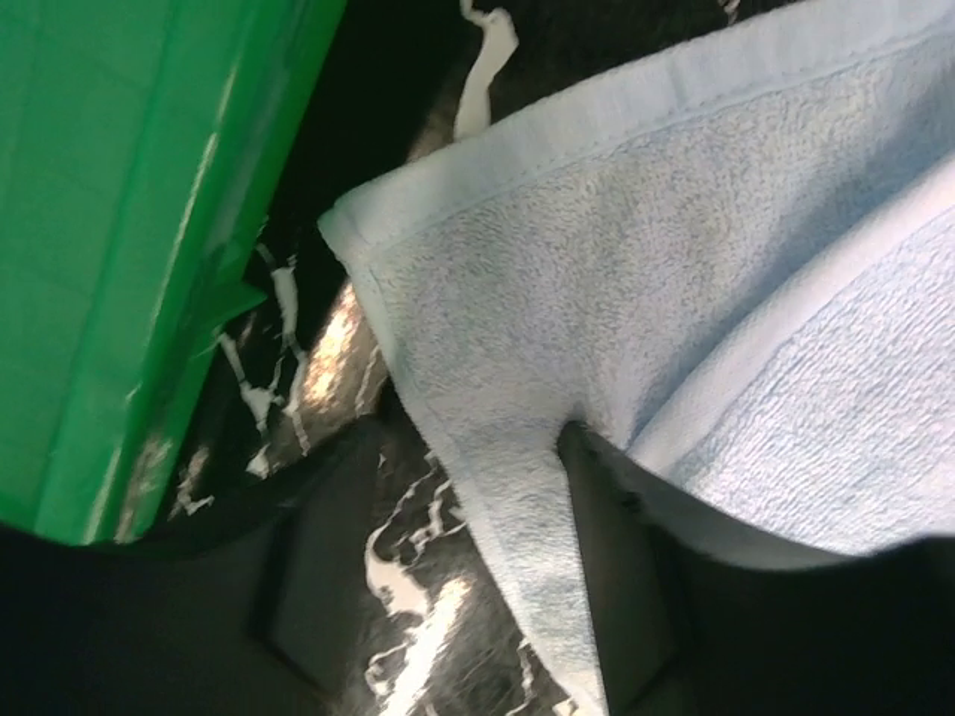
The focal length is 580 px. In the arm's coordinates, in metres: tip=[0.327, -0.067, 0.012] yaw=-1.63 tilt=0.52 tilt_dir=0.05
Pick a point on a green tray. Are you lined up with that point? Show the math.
Green tray: pixel (151, 112)
Going straight down, the gripper lands at: (472, 434)
Gap right in the picture ≈ -0.036 m
Gap up in the picture ≈ 0.074 m
Picture right, in the arm's axes = (cos(yaw), sin(yaw)) = (cos(-1.63), sin(-1.63)) = (-0.059, -0.998)
Picture up, in the arm's axes = (-sin(yaw), cos(yaw)) = (0.998, -0.059)
Move = gap right × picture right + gap up × picture up = -0.036 × (-0.059, -0.998) + 0.074 × (0.998, -0.059) = (0.076, 0.032) m
Target = tip + move = (0.327, -0.067) + (0.076, 0.032) = (0.403, -0.035) m
Length of the move = √(0.076² + 0.032²) = 0.082 m
Lined up (within 0.02 m)? 0.082 ≥ 0.02, so no
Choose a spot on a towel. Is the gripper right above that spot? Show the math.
Towel: pixel (548, 269)
Going straight down, the gripper lands at: (472, 434)
Gap right in the picture ≈ 0.017 m
Gap up in the picture ≈ 0.044 m
Picture right, in the arm's axes = (cos(yaw), sin(yaw)) = (cos(-1.63), sin(-1.63)) = (-0.059, -0.998)
Picture up, in the arm's axes = (-sin(yaw), cos(yaw)) = (0.998, -0.059)
Move = gap right × picture right + gap up × picture up = 0.017 × (-0.059, -0.998) + 0.044 × (0.998, -0.059) = (0.043, -0.020) m
Target = tip + move = (0.327, -0.067) + (0.043, -0.020) = (0.370, -0.087) m
Length of the move = √(0.043² + (-0.020)²) = 0.047 m
Lined up (within 0.02 m)? 0.047 ≥ 0.02, so no
